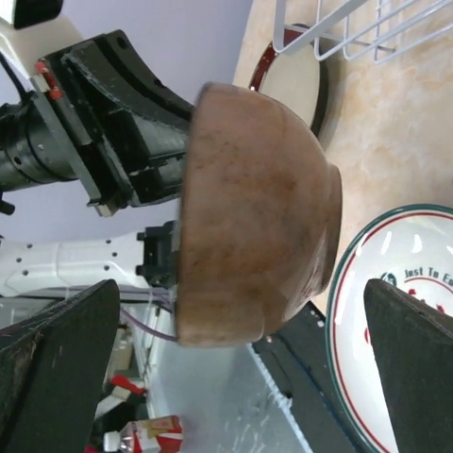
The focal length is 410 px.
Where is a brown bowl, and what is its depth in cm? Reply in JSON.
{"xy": [262, 181], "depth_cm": 14.7}
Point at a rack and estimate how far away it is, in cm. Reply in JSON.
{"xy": [412, 27], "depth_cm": 36.1}
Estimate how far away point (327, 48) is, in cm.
47.3
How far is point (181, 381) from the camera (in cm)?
81.2
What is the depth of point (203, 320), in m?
0.15
